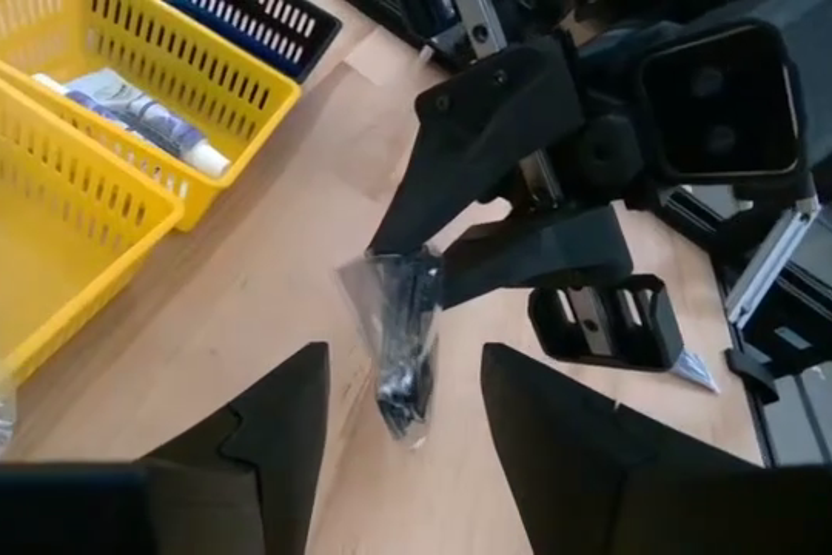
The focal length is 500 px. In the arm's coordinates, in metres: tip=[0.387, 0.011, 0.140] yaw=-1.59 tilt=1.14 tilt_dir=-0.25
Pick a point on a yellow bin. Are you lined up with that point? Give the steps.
Yellow bin: pixel (62, 39)
Where the gripper would land if it went straight down: (233, 535)
Offset right in the picture ≈ -0.160 m
Offset up in the picture ≈ 0.249 m
Picture right, in the arm's axes = (cos(yaw), sin(yaw)) = (cos(-1.59), sin(-1.59)) = (-0.019, -1.000)
Picture up, in the arm's axes = (-sin(yaw), cos(yaw)) = (1.000, -0.019)
Move = offset right * picture right + offset up * picture up = -0.160 * (-0.019, -1.000) + 0.249 * (1.000, -0.019) = (0.252, 0.155) m
Target = tip + move = (0.387, 0.011) + (0.252, 0.155) = (0.639, 0.166) m
Distance to move = sqrt(0.252^2 + 0.155^2) = 0.296 m
Lined up (within 0.02 m)? 0.296 >= 0.02, so no
